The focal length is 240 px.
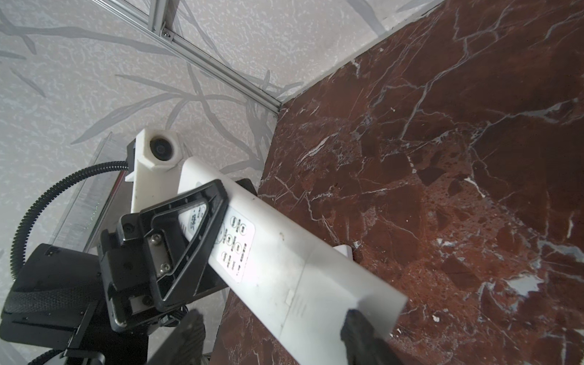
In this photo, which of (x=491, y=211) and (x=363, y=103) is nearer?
(x=491, y=211)

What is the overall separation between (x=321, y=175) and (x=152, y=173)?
331 millimetres

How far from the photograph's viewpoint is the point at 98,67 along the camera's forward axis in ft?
1.825

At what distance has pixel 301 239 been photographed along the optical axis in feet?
0.378

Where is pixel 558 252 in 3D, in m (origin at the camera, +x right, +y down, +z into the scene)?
(0.207, 0.051, 0.212)

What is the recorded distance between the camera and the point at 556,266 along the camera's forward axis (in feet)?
0.691

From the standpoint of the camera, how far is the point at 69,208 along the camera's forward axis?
50.8 cm

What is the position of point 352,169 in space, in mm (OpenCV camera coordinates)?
(99, -21, 424)

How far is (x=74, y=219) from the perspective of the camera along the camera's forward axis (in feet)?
1.651

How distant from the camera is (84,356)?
19.8cm

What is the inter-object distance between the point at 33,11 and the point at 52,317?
2.225ft

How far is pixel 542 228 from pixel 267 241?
0.793 feet

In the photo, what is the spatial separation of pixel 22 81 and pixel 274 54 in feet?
1.857

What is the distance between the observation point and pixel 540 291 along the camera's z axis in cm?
21.2

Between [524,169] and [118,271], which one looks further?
[524,169]

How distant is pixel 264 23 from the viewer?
21.76 inches

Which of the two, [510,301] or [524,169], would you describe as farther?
[524,169]

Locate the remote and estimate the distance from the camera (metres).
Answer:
[293, 262], 0.114 metres
